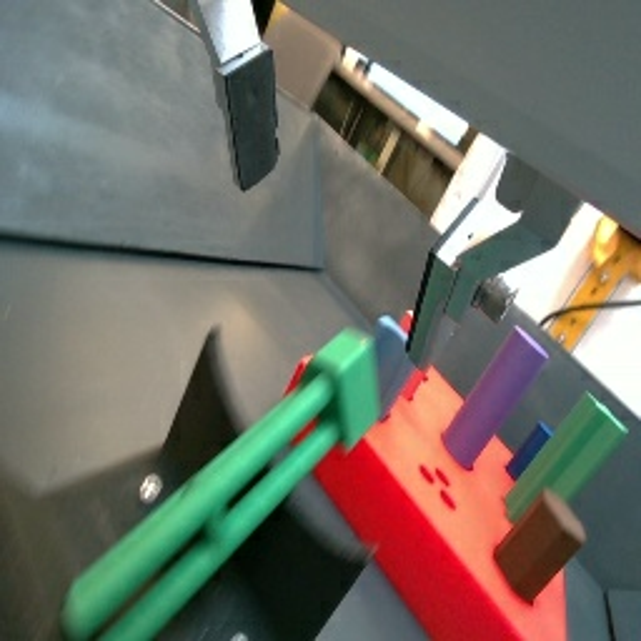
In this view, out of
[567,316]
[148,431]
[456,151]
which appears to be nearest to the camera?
[148,431]

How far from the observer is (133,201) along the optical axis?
365 millimetres

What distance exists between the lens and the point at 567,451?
0.305 m

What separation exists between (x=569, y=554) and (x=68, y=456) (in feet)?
0.999

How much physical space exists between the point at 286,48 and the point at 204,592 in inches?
94.09

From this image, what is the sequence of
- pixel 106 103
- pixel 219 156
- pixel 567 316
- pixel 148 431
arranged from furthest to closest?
pixel 567 316 → pixel 219 156 → pixel 106 103 → pixel 148 431

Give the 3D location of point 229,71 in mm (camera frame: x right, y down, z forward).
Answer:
(-28, -61, 128)

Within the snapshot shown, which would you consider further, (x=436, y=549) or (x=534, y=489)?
(x=534, y=489)

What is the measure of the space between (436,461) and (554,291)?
38.3 centimetres

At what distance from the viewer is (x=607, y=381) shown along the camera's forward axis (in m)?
0.529

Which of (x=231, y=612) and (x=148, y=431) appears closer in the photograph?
(x=231, y=612)

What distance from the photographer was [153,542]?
0.144 metres

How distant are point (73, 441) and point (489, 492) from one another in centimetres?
32.2

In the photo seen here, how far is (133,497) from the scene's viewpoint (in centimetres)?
20.3

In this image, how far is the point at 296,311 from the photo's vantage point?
0.495 m

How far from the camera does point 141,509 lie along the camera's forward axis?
201 mm

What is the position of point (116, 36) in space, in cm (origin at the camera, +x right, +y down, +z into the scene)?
(-18.8, -20.4, 37.0)

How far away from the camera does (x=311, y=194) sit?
64.2 centimetres

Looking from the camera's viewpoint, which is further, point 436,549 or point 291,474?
point 436,549

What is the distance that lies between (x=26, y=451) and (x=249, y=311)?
0.810ft

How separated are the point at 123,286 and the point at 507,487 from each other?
37.6cm

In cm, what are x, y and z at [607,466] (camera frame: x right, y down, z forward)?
(36.1, 13.5, 47.5)

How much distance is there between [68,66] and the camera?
0.329 m
